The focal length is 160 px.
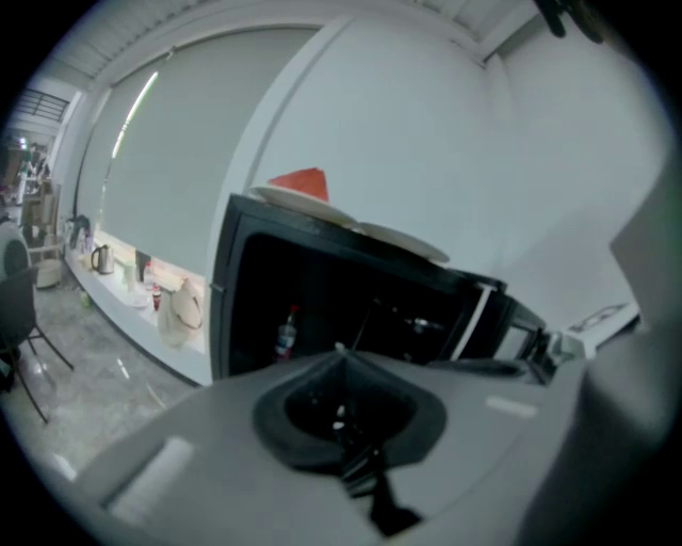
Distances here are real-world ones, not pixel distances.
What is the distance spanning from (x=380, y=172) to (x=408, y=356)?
54.3 cm

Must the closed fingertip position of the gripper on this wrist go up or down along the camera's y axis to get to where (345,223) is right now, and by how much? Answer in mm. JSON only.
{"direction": "up", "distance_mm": 108}

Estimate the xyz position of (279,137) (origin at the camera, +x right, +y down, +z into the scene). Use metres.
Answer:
(-0.217, -0.476, 0.449)

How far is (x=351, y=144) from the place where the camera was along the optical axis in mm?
463

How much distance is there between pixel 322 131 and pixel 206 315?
83.1cm

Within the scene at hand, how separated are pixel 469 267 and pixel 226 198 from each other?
3.118ft

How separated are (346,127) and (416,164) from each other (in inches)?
10.91

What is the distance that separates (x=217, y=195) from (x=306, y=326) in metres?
0.69

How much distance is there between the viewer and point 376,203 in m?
0.50

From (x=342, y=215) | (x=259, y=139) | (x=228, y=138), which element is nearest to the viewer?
(x=342, y=215)

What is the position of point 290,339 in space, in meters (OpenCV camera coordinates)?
(-0.155, 0.208, 0.456)

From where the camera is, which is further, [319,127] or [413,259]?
[319,127]

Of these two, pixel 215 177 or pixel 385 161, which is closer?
pixel 385 161

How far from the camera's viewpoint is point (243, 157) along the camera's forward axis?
1.443ft

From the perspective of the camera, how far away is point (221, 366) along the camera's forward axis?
0.18 m

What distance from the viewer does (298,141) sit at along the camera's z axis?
455 millimetres

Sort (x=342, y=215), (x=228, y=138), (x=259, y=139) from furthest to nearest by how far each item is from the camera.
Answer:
1. (x=228, y=138)
2. (x=259, y=139)
3. (x=342, y=215)

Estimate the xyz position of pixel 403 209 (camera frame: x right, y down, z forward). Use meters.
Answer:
(0.211, -0.211, 0.506)

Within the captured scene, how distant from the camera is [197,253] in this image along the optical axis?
2.054ft

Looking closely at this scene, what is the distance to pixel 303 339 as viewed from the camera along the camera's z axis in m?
0.51

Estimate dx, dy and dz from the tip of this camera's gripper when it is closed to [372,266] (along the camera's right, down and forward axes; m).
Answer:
(0.028, -0.060, 0.073)

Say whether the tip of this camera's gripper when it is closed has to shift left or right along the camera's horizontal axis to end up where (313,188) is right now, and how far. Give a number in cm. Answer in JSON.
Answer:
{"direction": "left", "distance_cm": 4.3}

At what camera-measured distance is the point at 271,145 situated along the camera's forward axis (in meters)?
0.45

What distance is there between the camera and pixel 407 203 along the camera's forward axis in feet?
1.65

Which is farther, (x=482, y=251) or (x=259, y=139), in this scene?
(x=482, y=251)

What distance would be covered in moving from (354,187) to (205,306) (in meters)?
0.73

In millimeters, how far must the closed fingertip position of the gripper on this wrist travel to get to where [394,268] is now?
111
